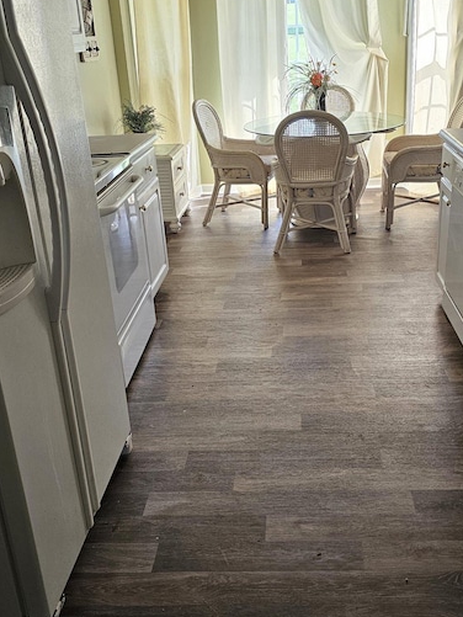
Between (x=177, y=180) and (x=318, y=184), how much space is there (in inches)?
49.3

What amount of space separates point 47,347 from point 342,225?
318 cm

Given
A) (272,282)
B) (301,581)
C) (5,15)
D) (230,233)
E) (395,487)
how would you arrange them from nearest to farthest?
(5,15), (301,581), (395,487), (272,282), (230,233)

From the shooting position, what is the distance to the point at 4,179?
5.53 ft

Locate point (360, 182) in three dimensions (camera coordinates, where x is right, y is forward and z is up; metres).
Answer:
(0.97, 5.28, 0.94)

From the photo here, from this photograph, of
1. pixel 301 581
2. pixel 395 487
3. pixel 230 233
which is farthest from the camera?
pixel 230 233

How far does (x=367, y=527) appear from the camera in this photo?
219 centimetres

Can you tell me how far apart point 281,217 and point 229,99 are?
1587mm

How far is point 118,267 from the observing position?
3.00 metres

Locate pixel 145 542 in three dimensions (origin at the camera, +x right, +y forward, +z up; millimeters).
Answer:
(-262, 2201, -721)

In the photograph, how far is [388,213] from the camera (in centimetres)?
515

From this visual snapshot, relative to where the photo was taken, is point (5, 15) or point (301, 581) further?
point (301, 581)

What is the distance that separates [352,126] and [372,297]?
1.67 metres

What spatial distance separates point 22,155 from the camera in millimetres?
1742

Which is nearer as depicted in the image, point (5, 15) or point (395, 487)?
point (5, 15)

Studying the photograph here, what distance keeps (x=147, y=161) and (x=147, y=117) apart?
1733 millimetres

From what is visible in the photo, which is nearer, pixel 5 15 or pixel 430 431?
pixel 5 15

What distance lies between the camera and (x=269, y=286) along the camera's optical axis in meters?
4.27

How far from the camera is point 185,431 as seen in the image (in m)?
2.79

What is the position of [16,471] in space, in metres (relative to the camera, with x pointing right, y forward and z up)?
(-0.49, 1.66, -0.37)

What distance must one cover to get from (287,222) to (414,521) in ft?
9.58

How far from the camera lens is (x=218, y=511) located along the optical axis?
7.58 ft

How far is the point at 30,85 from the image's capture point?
5.62 ft
